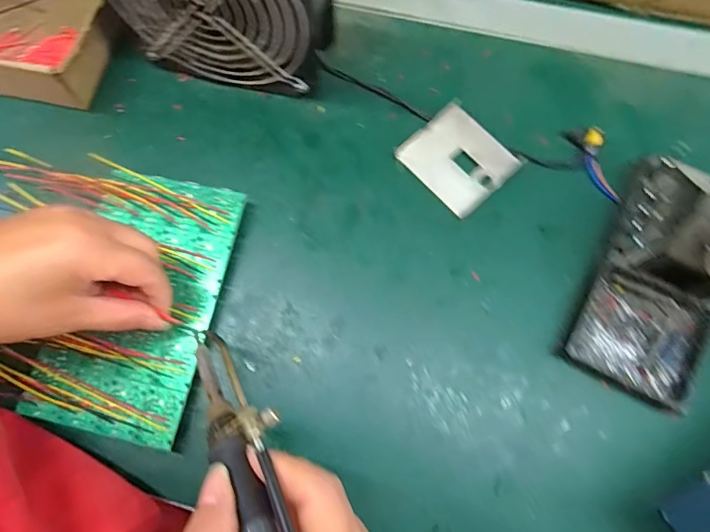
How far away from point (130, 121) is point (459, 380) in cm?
32.1

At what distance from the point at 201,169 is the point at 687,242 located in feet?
1.065

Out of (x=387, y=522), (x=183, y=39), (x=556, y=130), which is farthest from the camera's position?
(x=556, y=130)

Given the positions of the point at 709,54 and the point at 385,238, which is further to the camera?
the point at 709,54

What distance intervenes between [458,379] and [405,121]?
200 millimetres

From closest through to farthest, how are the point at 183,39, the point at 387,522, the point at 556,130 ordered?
the point at 387,522, the point at 183,39, the point at 556,130

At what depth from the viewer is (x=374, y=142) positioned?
34.5 cm

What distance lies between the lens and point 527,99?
354mm

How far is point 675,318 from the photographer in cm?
30.6

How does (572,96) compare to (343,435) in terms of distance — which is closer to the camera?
(343,435)

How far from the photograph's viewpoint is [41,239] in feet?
0.682

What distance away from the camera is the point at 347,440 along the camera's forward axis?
285mm

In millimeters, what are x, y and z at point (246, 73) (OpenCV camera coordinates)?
(-85, -149, 338)

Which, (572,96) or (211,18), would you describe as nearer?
(211,18)

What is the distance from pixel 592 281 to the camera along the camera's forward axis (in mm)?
312

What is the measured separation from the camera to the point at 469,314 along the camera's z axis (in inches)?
12.23

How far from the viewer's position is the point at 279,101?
353 mm

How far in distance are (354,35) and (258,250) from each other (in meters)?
0.203

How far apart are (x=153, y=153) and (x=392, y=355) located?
23.9 centimetres

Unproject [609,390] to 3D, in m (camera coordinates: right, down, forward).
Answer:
(0.167, 0.082, 0.301)

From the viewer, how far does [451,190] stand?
0.333m

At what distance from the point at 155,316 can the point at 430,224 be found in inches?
7.79

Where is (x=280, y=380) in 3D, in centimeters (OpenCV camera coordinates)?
(-5.0, 7.7, 29.3)
